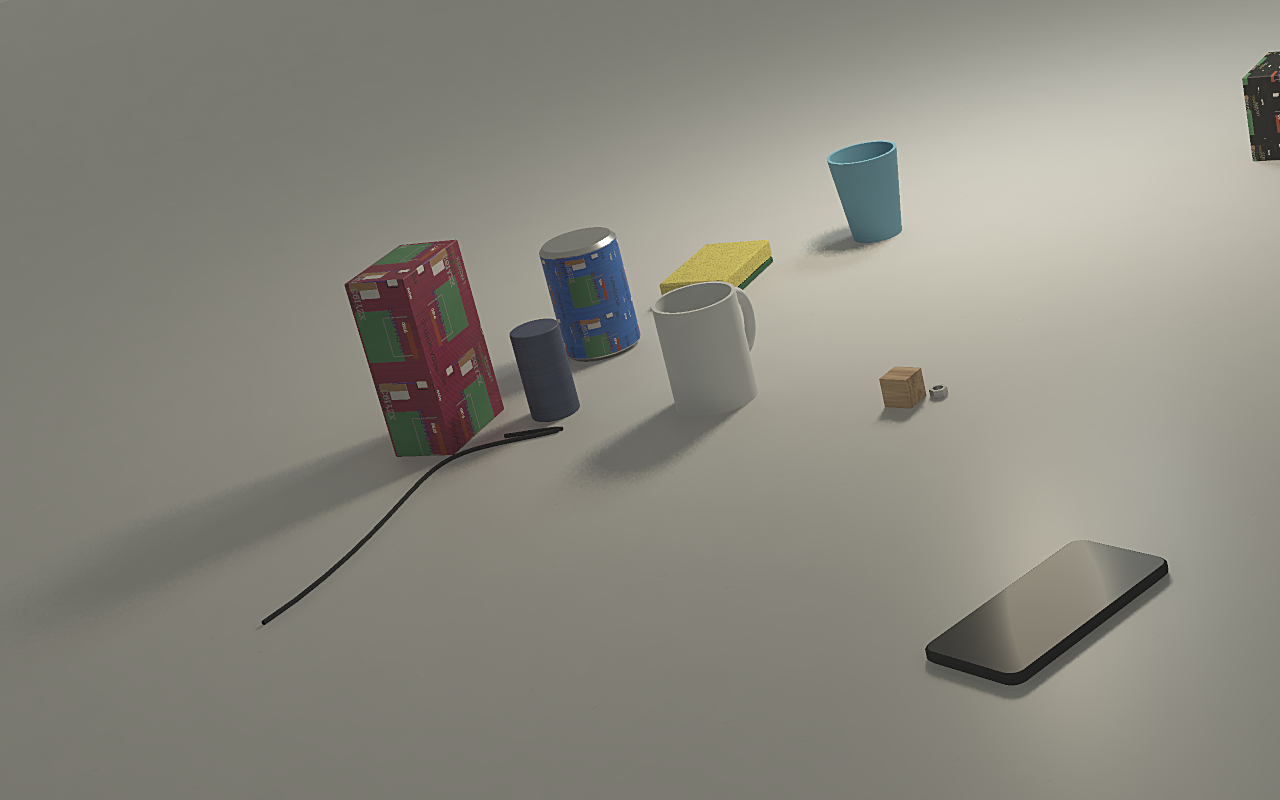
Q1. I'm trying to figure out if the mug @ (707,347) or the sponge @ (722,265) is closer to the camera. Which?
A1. Closer: the mug

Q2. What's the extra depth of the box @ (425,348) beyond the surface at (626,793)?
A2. About 0.54 m.

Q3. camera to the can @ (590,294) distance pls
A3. The depth is 1.88 m.

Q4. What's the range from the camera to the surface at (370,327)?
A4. I'd estimate 1.75 m.

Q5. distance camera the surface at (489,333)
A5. Somewhere near 2.06 m.

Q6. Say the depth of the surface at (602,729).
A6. Around 1.27 m.

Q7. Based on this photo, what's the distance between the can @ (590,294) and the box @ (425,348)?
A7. They're about 0.21 m apart.

